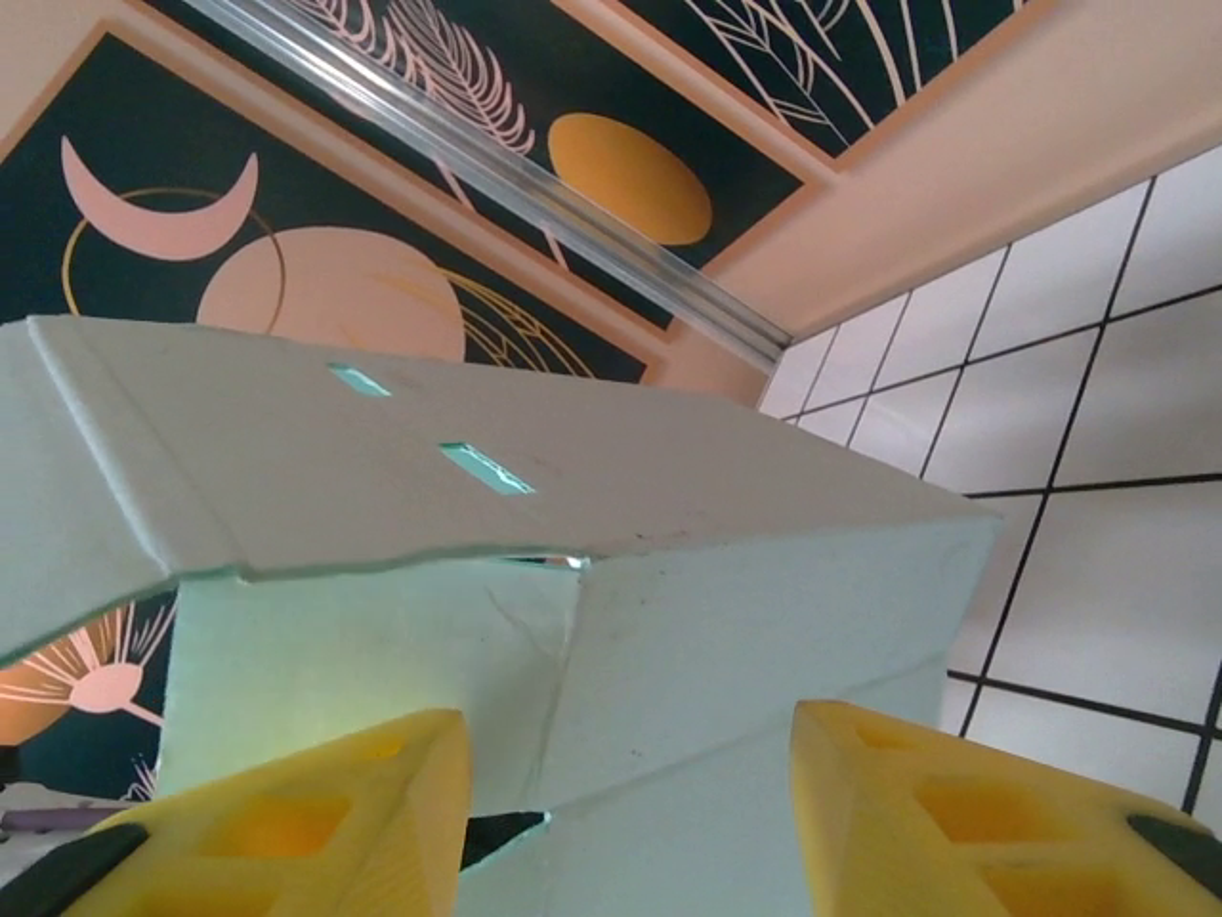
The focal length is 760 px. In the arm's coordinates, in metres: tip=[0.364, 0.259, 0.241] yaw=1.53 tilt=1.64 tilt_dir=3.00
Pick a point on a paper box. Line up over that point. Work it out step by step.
Paper box: at (333, 505)
Going straight down, the gripper lands at: (627, 745)
Offset right in the image: about 0.006 m, ignoring height (the point only appears left of the landing spot because of the viewpoint)
Offset up in the image: about 0.006 m
Image right, in the arm's axes = (cos(yaw), sin(yaw)) = (cos(1.53), sin(1.53)) = (0.041, 0.999)
Image up, in the arm's axes = (-sin(yaw), cos(yaw)) = (-0.999, 0.041)
Move = offset right * image right + offset up * image up = 0.006 * (0.041, 0.999) + 0.006 * (-0.999, 0.041) = (-0.006, 0.006) m
Goal = tip + move = (0.364, 0.259) + (-0.006, 0.006) = (0.358, 0.265) m
Distance to move = sqrt((-0.006)^2 + 0.006^2) = 0.008 m
Lined up already (within 0.02 m)? 0.008 < 0.02, so yes
